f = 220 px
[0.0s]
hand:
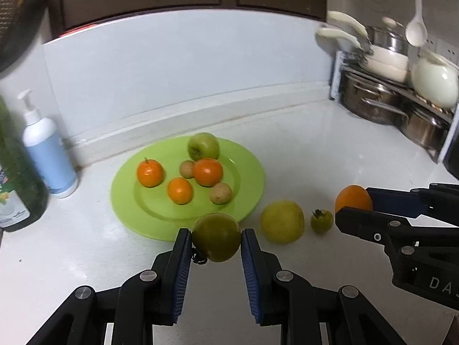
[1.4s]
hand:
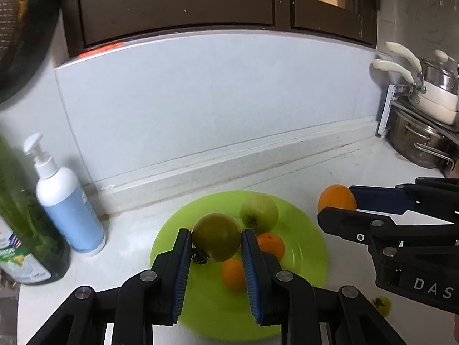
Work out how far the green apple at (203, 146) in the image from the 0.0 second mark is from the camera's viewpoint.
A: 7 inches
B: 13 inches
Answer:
B
